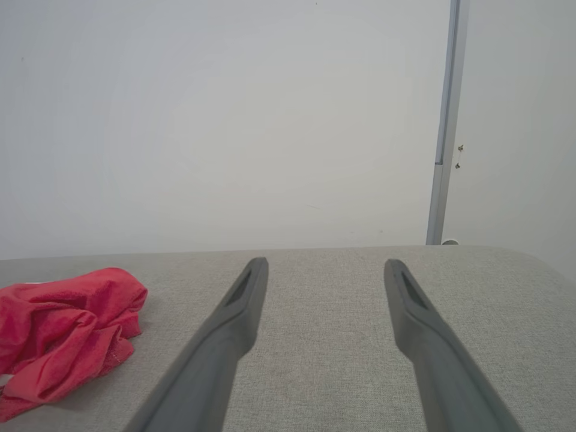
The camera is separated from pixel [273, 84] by 22.0 inches.
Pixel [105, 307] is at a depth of 11.9 inches.
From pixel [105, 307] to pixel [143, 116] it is 16.6 inches.
